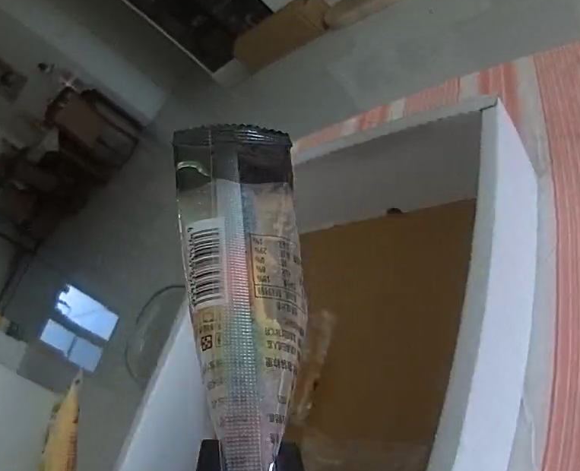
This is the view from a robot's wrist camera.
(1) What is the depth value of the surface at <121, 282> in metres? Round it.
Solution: roughly 2.6 metres
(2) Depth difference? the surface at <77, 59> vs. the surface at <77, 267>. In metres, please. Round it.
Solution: roughly 0.6 metres
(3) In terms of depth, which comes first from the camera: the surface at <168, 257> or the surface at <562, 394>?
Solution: the surface at <562, 394>
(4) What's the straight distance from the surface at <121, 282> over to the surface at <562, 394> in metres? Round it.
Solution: roughly 2.6 metres
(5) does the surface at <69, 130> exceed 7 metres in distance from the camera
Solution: no
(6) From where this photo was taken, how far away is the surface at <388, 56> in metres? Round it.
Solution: roughly 2.0 metres
